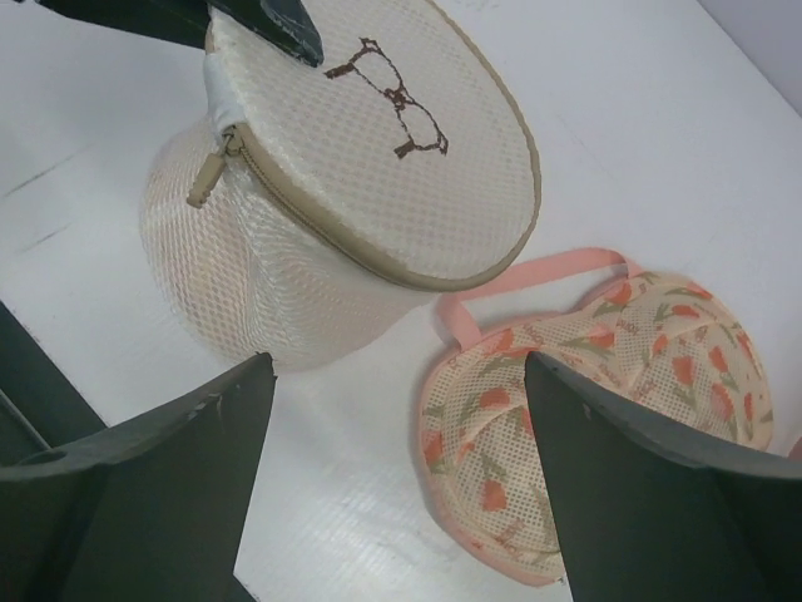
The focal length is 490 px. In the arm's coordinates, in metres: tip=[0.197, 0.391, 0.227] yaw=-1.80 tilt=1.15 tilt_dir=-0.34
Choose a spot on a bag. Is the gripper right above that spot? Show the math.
Bag: pixel (366, 184)
Spot straight below the gripper: (330, 404)
Error right in the image ≈ -0.010 m (measured parallel to the ground, though from here the point appears right of the landing spot)
Error up in the image ≈ 0.057 m
Image right, in the arm's axes = (cos(yaw), sin(yaw)) = (cos(-1.80), sin(-1.80)) = (-0.227, -0.974)
Image up, in the arm's axes = (-sin(yaw), cos(yaw)) = (0.974, -0.227)
Move = error right * image right + error up * image up = -0.010 * (-0.227, -0.974) + 0.057 * (0.974, -0.227) = (0.058, -0.003) m
Target = tip + move = (0.197, 0.391) + (0.058, -0.003) = (0.255, 0.388) m
Length of the move = sqrt(0.058^2 + (-0.003)^2) = 0.058 m
Lined up (within 0.02 m)? 0.058 >= 0.02, so no
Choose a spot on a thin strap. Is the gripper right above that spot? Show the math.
Thin strap: pixel (574, 262)
Spot straight below the gripper: (330, 404)
Error right in the image ≈ 0.205 m
Error up in the image ≈ 0.122 m
Image right, in the arm's axes = (cos(yaw), sin(yaw)) = (cos(-1.80), sin(-1.80)) = (-0.227, -0.974)
Image up, in the arm's axes = (-sin(yaw), cos(yaw)) = (0.974, -0.227)
Move = error right * image right + error up * image up = 0.205 * (-0.227, -0.974) + 0.122 * (0.974, -0.227) = (0.072, -0.227) m
Target = tip + move = (0.197, 0.391) + (0.072, -0.227) = (0.269, 0.164) m
Length of the move = sqrt(0.072^2 + (-0.227)^2) = 0.238 m
Lined up (within 0.02 m)? 0.238 >= 0.02, so no
